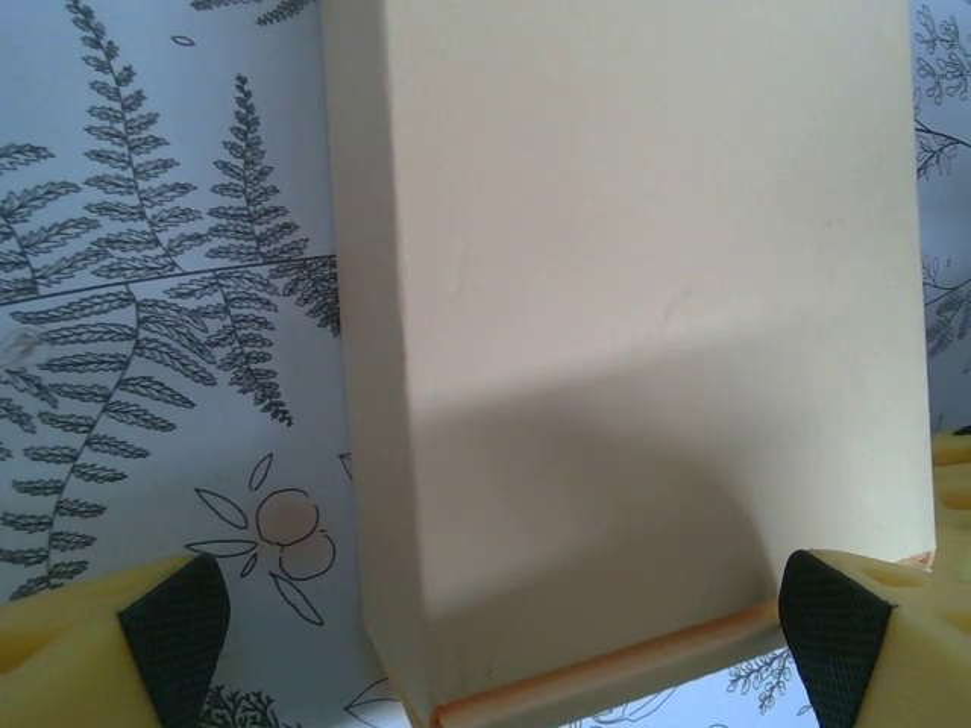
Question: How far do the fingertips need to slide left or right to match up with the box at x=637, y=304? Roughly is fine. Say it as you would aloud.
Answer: Two centimetres right

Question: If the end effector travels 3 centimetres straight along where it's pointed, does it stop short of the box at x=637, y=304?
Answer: Nope

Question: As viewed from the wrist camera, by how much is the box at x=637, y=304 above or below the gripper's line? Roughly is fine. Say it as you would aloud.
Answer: Four centimetres up

